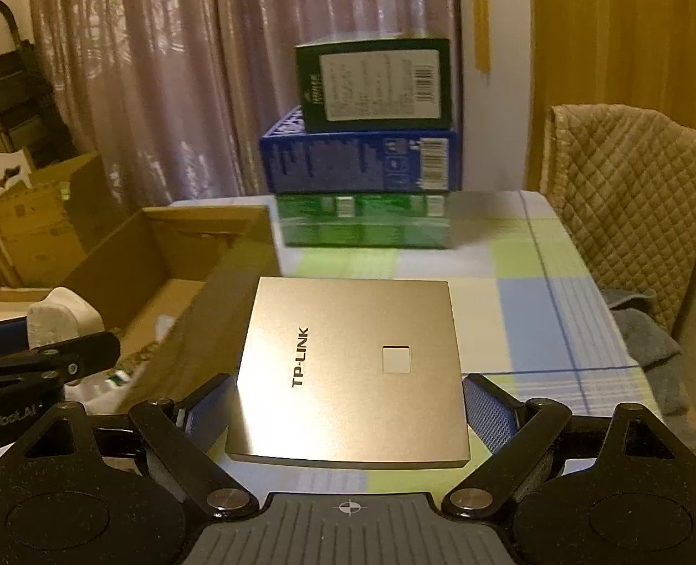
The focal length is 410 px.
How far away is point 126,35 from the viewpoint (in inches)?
51.56

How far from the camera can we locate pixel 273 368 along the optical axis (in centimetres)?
14.1

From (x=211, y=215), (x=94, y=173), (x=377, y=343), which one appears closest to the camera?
(x=377, y=343)

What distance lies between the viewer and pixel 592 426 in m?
0.08

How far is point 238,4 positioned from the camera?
1.21 m

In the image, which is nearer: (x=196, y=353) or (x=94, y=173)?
(x=196, y=353)

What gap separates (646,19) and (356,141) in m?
0.62

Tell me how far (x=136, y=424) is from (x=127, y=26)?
6.031 ft

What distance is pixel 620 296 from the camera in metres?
0.72

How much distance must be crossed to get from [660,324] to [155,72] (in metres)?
1.93

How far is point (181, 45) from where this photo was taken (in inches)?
53.28

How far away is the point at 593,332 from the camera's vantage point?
44.6 centimetres

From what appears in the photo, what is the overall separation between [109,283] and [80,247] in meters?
0.80

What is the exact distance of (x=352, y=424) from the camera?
12.8cm

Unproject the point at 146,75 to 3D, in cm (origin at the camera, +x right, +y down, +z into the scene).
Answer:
(-84.5, -86.7, 143.2)

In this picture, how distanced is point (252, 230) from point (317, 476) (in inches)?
10.98

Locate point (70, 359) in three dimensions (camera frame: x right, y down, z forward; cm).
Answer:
(-12.1, 3.4, 14.9)

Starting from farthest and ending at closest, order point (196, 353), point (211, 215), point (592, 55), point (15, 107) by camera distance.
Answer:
point (15, 107) → point (592, 55) → point (211, 215) → point (196, 353)

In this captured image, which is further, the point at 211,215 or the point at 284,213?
the point at 284,213

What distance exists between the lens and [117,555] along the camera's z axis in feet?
0.13

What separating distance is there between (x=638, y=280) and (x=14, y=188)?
1929 mm

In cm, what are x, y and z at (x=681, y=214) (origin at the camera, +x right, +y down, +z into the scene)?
(69.2, -14.1, 64.5)

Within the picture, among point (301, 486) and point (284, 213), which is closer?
point (301, 486)
